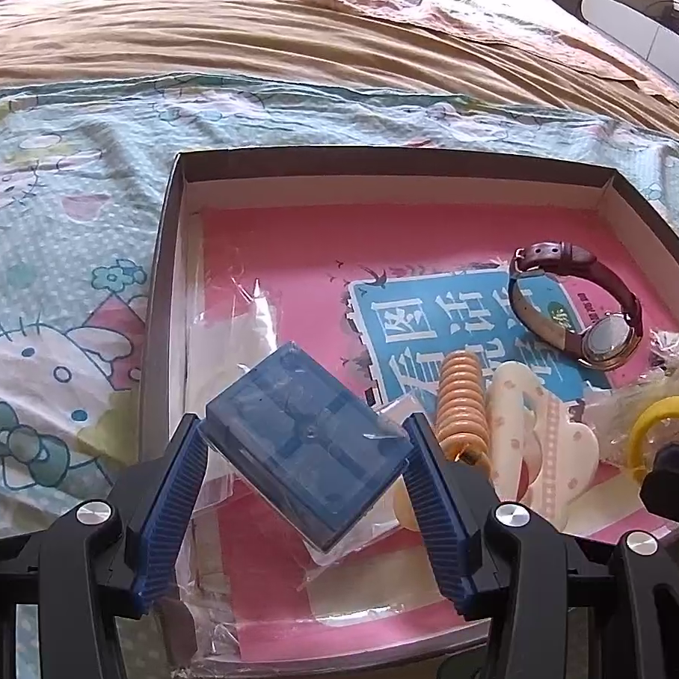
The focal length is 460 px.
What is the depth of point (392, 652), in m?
0.090
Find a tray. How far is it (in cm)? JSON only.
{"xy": [392, 163], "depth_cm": 24.8}
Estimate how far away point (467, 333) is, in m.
0.201
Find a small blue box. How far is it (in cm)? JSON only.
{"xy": [309, 440], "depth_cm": 9.8}
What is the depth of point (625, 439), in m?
0.155
